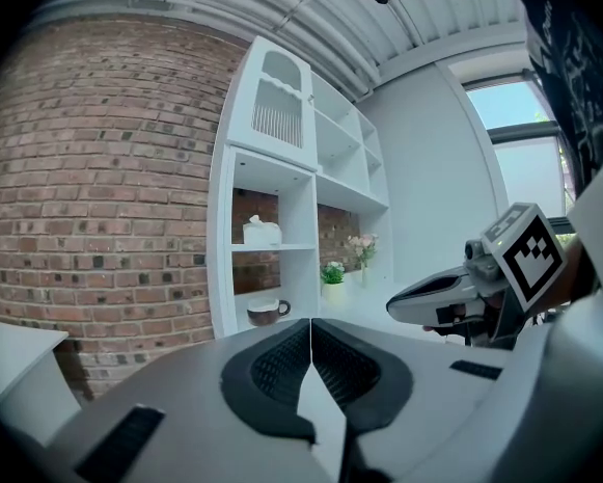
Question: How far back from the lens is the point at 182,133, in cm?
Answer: ~49.3 centimetres

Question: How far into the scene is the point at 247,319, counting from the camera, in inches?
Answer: ~17.9 inches

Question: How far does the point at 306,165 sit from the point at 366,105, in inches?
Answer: ~59.7 inches

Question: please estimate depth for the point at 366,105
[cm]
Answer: ~123.0 centimetres

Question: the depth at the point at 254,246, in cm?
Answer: ~36.7 centimetres

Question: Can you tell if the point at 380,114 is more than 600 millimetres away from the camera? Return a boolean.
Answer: true

